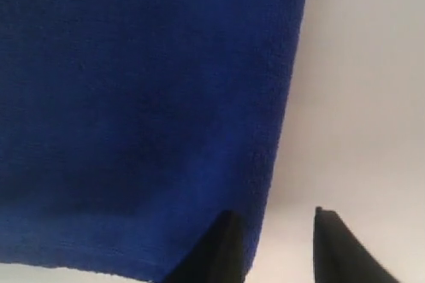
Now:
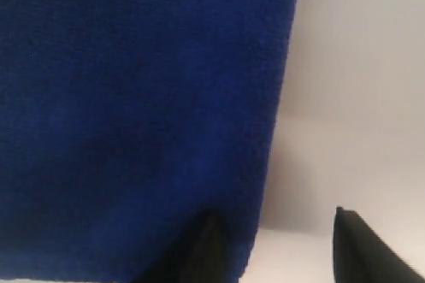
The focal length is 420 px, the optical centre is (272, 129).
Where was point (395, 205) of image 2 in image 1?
[388, 209]
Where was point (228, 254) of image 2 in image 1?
[239, 248]
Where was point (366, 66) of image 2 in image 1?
[360, 85]
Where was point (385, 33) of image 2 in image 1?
[377, 57]
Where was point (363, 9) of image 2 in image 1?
[357, 37]
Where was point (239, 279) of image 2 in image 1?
[249, 271]
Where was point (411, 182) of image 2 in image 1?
[402, 188]
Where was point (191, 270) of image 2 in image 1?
on the gripper
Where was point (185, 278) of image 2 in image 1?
on the gripper
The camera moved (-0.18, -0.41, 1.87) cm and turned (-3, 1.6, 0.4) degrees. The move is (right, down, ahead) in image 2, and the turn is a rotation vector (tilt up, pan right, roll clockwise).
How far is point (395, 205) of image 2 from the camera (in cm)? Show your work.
Match in image 1: (388, 209)
Lens distortion: small
Without the rotation = (388, 209) rotated by (3, -1.6, -0.4) degrees = (375, 185)
Parallax in x = 375 - 395 = -20 px
Pixels from centre = 375 - 272 = 103 px
Depth = (focal length · move right - pixels from centre · move ahead) / parallax = (420 · (-0.18) - 103 · 1.87) / (-20) = (-75.6 - 192.61) / (-20) = -268.21 / (-20) = 13.4 cm
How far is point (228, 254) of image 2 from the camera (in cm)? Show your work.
Match in image 1: (239, 248)
Lens distortion: small
Without the rotation = (239, 248) rotated by (3, -1.6, -0.4) degrees = (228, 225)
Parallax in y = 225 - 254 = -29 px
Pixels from centre = 225 - 129 = 96 px
Depth = (focal length · move down - pixels from centre · move ahead) / parallax = (420 · (-0.41) - 96 · 1.87) / (-29) = (-172.2 - 179.52) / (-29) = -351.72 / (-29) = 12.1 cm
